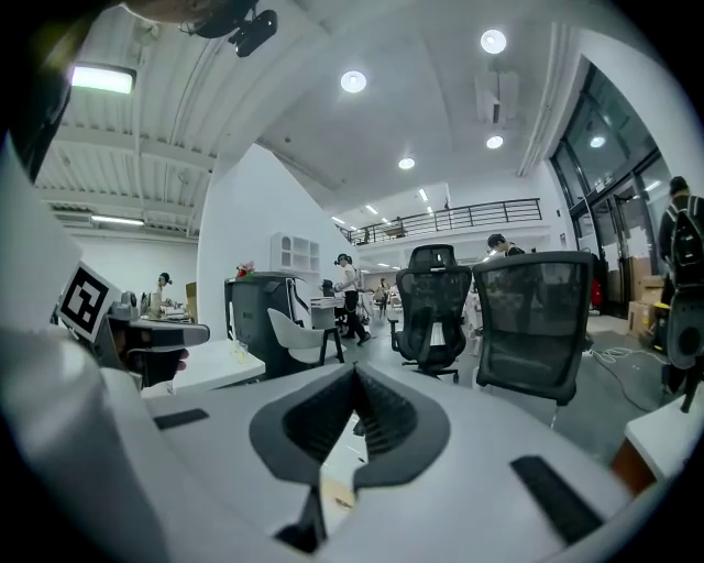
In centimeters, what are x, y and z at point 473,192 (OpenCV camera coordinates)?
(401.9, -305.6, 455.5)

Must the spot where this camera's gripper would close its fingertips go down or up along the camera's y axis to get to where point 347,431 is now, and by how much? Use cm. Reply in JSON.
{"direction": "down", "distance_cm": 39.1}

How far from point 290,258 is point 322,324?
1293 mm

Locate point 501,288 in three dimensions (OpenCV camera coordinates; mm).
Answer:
(598, 26, 554)

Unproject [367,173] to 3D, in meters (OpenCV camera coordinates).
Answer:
(0.476, -4.299, 5.823)

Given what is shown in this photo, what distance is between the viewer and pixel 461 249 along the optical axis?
4988 millimetres

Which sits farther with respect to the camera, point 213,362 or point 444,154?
point 444,154

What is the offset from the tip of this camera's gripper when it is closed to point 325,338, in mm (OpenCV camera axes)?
(-193, 311, 929)

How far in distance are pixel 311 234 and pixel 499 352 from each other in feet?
11.81

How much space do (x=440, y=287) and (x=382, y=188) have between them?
6.16 metres

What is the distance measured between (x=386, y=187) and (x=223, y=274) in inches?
246.86

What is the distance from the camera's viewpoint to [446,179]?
15.774 feet

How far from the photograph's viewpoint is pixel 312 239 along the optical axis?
349.2cm

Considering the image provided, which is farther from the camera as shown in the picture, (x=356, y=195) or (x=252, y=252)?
(x=356, y=195)

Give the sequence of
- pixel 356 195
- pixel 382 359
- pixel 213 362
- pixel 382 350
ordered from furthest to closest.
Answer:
pixel 356 195 → pixel 382 350 → pixel 382 359 → pixel 213 362

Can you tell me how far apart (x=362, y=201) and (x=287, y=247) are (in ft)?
15.63

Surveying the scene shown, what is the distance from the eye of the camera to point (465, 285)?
38.72 inches

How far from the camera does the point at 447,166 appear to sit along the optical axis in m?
4.64

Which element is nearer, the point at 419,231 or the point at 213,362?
the point at 213,362

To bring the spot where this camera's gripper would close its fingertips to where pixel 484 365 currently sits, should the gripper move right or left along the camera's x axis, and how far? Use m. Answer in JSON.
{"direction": "right", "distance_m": 0.626}

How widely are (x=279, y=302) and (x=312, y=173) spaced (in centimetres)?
640.4

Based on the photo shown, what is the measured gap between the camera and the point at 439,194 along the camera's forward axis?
17.503 ft

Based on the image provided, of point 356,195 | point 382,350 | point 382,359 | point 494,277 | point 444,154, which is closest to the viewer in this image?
point 494,277

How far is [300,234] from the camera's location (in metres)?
3.23

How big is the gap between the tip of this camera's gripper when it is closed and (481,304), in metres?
0.81

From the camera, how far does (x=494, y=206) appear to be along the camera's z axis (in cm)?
418.7

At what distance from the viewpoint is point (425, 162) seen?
4883 mm
